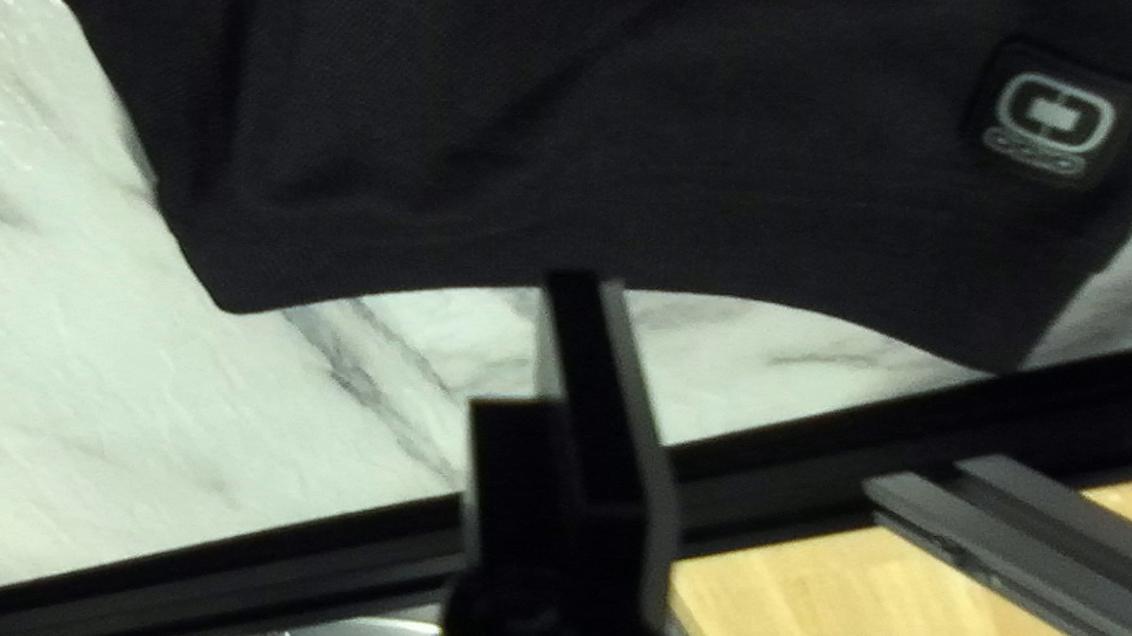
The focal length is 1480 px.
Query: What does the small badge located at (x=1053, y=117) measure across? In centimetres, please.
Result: 2.3 centimetres.
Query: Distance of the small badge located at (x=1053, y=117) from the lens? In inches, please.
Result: 8.9 inches.
